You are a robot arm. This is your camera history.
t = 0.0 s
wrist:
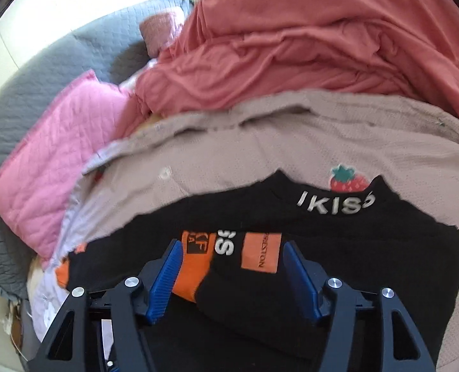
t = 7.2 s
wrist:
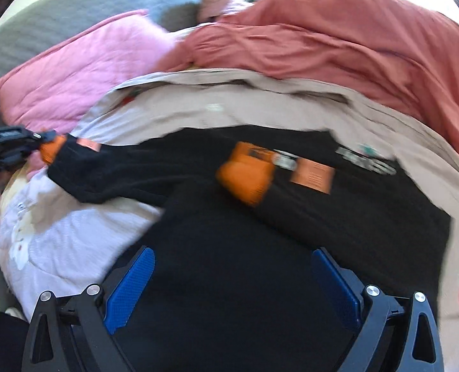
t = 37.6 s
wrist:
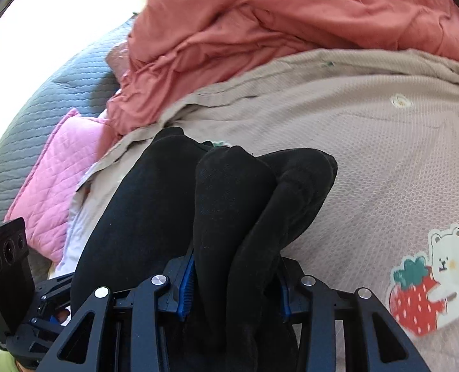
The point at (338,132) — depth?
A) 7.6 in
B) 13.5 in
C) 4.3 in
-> A
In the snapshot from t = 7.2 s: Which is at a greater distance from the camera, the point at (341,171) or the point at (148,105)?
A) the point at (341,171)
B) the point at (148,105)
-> B
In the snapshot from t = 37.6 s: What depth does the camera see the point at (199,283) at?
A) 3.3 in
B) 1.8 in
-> A
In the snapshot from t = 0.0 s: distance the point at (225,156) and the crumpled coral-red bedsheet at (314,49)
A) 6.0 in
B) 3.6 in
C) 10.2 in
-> C
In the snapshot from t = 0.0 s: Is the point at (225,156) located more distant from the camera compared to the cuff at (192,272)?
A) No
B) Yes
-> B
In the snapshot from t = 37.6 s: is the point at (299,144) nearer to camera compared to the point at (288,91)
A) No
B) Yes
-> B
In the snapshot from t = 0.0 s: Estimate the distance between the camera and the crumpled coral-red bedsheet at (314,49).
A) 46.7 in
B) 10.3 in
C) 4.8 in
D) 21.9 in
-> B
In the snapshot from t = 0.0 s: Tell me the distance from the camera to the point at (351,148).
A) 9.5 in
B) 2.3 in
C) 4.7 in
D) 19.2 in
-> A
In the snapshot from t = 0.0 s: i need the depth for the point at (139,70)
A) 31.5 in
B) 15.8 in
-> A
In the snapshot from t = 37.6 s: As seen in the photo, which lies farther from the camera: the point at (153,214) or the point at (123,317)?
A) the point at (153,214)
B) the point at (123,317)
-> A
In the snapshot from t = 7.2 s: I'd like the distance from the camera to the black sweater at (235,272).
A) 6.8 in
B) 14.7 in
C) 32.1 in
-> A
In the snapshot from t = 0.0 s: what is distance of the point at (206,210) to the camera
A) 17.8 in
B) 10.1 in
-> B
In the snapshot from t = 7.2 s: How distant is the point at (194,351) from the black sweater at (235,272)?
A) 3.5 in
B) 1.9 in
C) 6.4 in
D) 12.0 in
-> A
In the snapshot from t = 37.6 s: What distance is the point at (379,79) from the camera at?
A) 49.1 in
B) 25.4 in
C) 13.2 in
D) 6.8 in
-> D
